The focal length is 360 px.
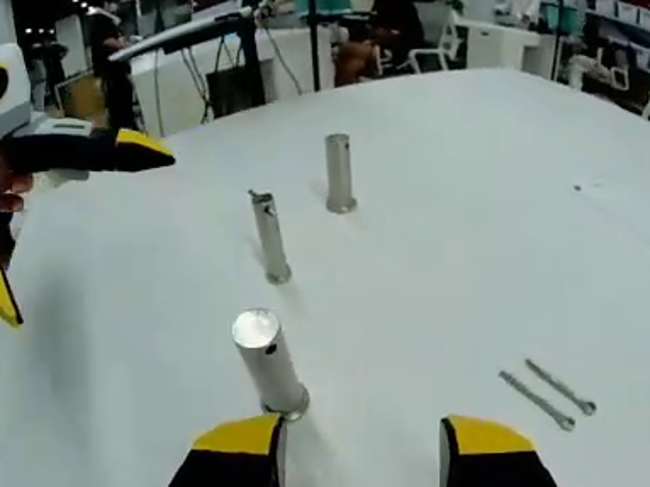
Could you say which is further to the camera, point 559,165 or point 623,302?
point 559,165

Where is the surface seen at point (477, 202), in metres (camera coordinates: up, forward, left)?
(0.038, 0.303, -0.137)

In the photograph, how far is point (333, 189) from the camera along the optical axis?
0.30 metres

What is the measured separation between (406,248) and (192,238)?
179mm

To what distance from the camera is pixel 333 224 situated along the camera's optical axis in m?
0.29

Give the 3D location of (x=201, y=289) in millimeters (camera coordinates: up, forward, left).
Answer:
(-32, 246, 89)

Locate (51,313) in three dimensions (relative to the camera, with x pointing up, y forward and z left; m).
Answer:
(-0.055, 0.236, 0.234)

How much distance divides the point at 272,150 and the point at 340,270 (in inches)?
9.28

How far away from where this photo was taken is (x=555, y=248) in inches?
9.68

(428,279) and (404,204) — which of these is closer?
(428,279)

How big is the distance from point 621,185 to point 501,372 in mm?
334

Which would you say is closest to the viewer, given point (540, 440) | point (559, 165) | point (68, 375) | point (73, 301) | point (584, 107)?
point (540, 440)

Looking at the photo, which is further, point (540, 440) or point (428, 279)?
point (428, 279)

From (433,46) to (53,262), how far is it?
256.4cm

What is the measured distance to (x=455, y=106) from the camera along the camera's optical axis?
535mm

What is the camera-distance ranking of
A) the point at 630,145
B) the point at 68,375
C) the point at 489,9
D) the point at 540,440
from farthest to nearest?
the point at 489,9
the point at 630,145
the point at 68,375
the point at 540,440

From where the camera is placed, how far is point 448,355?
0.19 meters

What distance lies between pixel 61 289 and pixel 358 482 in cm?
29.0

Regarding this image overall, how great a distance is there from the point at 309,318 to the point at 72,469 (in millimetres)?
180

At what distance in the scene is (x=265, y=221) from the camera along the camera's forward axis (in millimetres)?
215

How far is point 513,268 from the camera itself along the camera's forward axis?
23.3 cm

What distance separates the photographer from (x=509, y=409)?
0.15m

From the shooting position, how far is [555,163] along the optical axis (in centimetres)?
36.5
